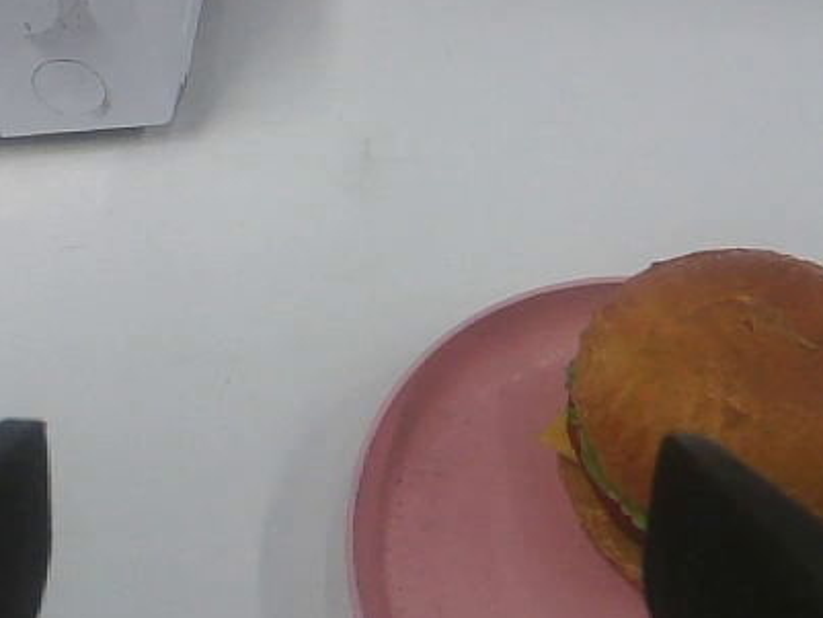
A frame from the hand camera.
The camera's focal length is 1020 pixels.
Input: Which thirds line could the burger reach without crossing the centre of the frame: left or right?
Output: right
Input: If this picture were projected onto a translucent screen, which side would the burger be on for someone watching from behind it: right or left?
Output: left
